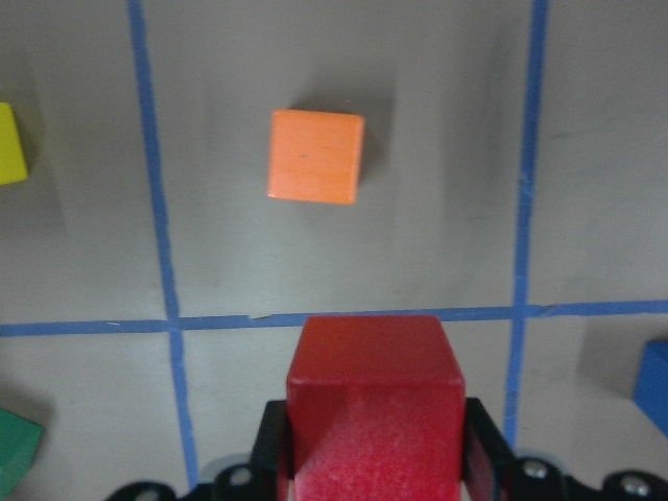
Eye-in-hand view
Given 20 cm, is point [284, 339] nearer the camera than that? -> nope
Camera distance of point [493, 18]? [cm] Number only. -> 29.0
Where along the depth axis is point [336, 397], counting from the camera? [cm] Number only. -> 13.9
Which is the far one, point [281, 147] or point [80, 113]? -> point [80, 113]
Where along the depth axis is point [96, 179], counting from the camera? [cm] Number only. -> 32.4
